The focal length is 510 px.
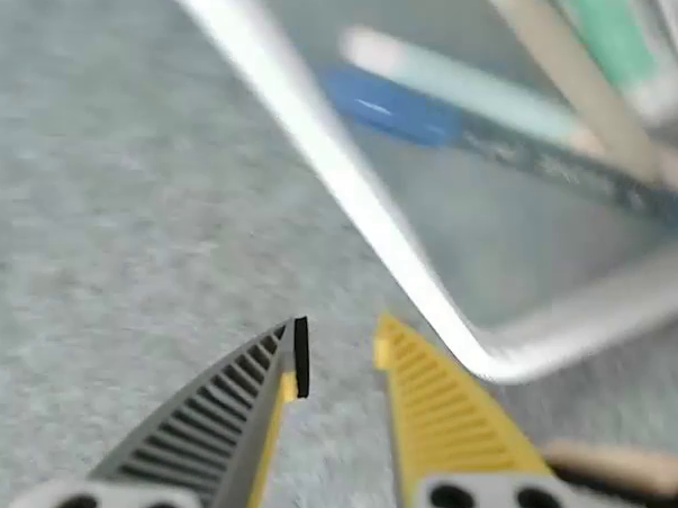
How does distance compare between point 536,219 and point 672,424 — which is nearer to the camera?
point 536,219

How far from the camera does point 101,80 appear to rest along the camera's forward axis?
16.6 cm

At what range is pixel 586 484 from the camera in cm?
22.5

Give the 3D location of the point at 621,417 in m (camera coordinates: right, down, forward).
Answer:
(0.115, 0.067, 0.213)

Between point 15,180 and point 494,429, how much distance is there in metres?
0.178

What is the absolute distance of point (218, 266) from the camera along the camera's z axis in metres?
0.191

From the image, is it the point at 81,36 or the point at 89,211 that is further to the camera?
the point at 89,211

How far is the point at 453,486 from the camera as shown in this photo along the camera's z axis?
0.076 metres

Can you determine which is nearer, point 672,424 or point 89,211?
point 89,211

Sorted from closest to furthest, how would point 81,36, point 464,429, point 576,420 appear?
point 464,429 < point 81,36 < point 576,420

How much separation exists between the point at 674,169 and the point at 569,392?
0.304 feet

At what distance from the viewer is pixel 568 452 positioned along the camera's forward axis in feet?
0.721

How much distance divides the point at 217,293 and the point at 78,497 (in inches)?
4.97

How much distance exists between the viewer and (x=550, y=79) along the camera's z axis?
0.164 meters

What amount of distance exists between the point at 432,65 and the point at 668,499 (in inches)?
8.16

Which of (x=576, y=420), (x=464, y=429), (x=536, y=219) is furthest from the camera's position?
(x=576, y=420)

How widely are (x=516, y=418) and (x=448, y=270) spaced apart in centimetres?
7.4

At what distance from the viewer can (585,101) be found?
0.546ft

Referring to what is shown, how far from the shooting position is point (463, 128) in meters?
0.170

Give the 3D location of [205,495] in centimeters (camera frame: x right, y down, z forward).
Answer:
(-2.0, 3.6, 7.6)

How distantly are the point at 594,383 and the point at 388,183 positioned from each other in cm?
11.7

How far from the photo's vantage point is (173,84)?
0.546ft

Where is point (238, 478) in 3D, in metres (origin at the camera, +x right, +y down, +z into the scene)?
(-0.016, 0.036, 0.082)
